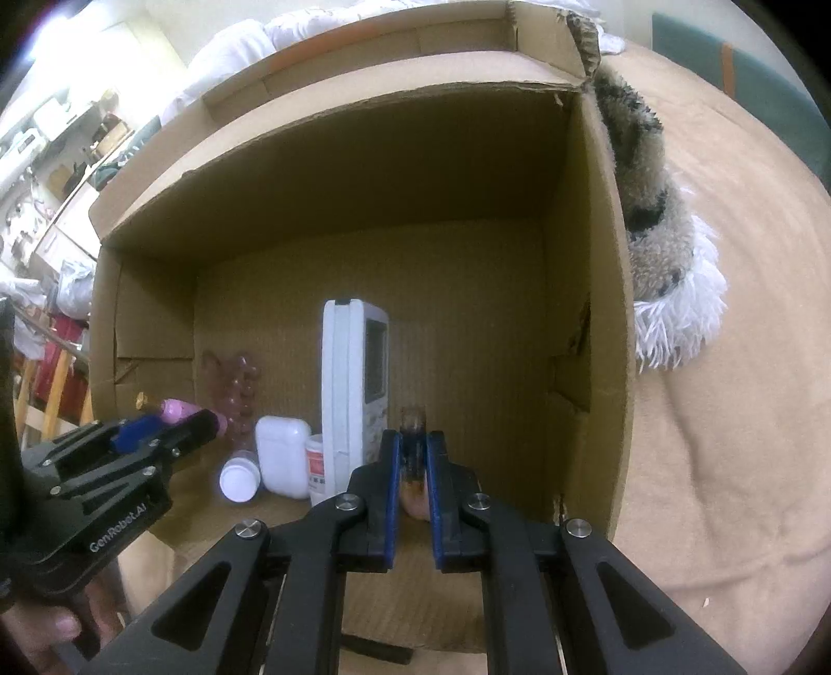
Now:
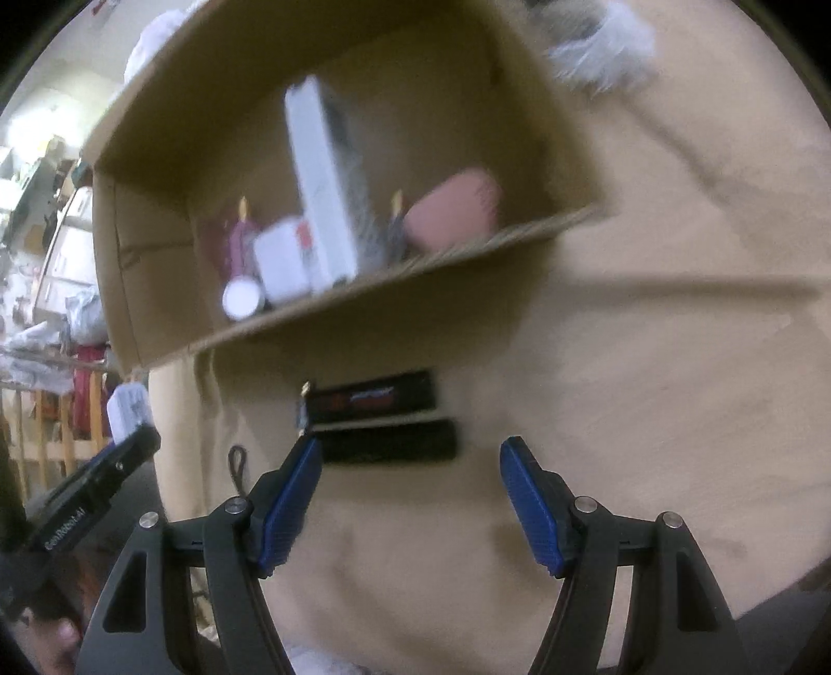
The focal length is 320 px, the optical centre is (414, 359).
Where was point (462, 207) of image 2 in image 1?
hidden
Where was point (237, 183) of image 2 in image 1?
[254, 331]
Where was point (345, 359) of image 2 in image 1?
hidden
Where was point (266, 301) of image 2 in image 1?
[263, 491]
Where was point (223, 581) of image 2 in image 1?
on the gripper
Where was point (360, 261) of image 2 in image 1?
hidden
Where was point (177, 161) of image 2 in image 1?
[194, 261]
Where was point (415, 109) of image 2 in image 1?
[461, 357]
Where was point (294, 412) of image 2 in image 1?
hidden
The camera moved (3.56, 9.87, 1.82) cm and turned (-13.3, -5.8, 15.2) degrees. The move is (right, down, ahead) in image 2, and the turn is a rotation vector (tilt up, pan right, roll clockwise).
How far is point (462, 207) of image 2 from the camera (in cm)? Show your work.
In image 1: hidden, so can't triangulate
Depth by eye ≈ 14.0 cm
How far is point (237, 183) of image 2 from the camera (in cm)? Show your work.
In image 1: (254, 331)
Lens distortion: too large to triangulate
Depth by eye ≈ 19.6 cm
